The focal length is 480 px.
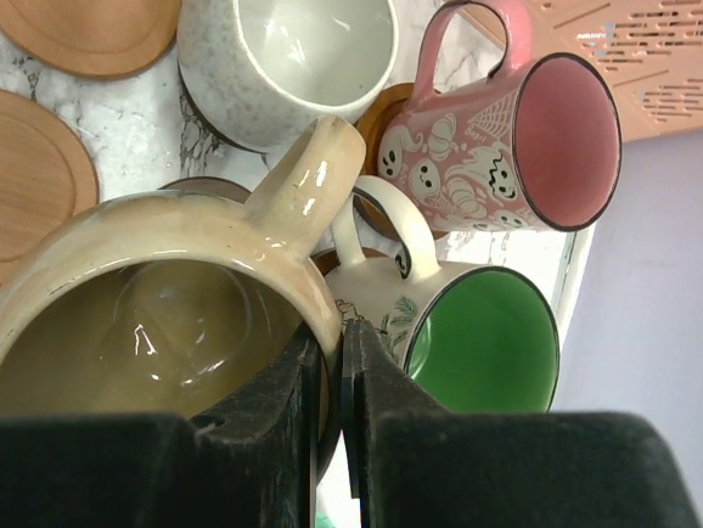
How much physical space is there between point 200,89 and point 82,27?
0.07 metres

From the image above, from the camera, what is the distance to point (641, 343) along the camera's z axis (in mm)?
392

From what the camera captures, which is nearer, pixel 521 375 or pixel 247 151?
pixel 521 375

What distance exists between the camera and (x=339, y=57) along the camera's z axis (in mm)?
255

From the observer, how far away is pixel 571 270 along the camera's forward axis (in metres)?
0.45

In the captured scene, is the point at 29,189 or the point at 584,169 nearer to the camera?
the point at 29,189

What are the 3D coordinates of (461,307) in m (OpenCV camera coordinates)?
(0.066, 0.026, 0.285)

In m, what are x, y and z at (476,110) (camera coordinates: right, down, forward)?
(0.061, -0.076, 0.234)

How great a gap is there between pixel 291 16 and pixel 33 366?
0.22m

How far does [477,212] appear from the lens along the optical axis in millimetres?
254

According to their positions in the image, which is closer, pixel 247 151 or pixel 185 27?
pixel 185 27

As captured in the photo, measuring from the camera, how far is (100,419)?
0.04 m

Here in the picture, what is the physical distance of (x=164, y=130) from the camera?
25.8cm

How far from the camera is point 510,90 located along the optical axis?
219mm

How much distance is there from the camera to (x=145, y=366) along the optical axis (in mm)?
166

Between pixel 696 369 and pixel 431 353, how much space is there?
21.1 cm

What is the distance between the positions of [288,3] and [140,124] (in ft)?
0.34

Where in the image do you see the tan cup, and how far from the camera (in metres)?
[148, 327], 0.166 metres
